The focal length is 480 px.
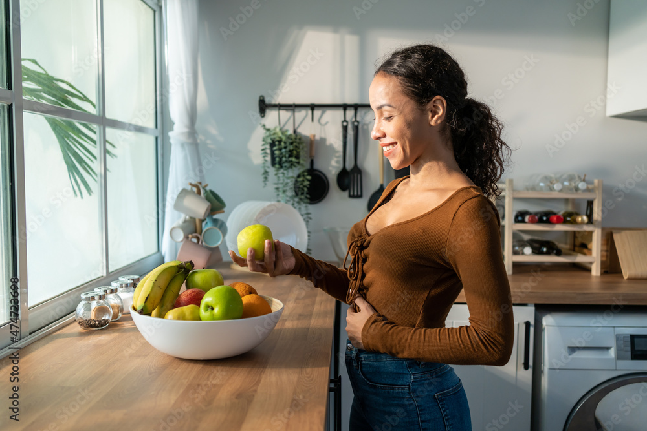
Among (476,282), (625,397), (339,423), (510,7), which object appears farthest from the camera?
(510,7)

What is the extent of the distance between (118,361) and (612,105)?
2.31 m

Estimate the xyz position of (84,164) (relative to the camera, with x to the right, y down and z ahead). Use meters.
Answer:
(-0.80, -0.17, 1.61)

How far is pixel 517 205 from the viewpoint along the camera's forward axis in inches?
91.8

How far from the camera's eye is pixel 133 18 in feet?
6.75

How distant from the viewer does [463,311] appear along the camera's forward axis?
1841mm

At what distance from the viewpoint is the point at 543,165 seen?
233 cm

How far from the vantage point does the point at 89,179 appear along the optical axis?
1639 millimetres

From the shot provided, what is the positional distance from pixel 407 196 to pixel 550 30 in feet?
5.78

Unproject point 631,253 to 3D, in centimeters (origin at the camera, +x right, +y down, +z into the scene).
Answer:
(133, 17, 208)

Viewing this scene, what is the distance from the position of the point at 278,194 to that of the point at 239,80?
0.59m

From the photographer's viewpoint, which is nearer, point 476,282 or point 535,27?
point 476,282

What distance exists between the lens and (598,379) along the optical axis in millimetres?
1772

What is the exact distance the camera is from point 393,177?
2354mm

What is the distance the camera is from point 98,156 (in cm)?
170

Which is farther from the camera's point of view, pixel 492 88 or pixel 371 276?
pixel 492 88

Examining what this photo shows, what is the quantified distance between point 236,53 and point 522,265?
67.2 inches

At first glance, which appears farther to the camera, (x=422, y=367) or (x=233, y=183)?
(x=233, y=183)

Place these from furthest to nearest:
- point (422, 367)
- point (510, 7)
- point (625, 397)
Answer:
point (510, 7)
point (625, 397)
point (422, 367)

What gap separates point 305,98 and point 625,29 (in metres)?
1.46

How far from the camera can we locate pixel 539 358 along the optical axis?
1.81 meters

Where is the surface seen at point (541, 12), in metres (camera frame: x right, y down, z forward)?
(1.03, -0.96, 2.28)

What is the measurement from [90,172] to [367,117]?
4.18ft
